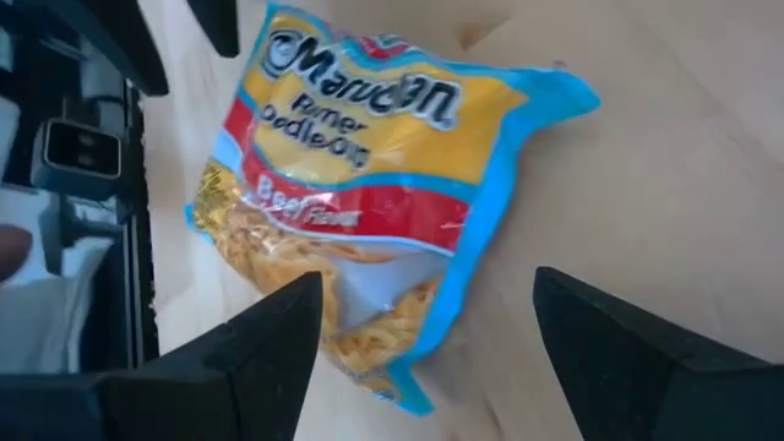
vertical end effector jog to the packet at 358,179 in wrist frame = Up 25 millimetres
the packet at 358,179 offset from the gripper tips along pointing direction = 20 millimetres
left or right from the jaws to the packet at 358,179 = Left
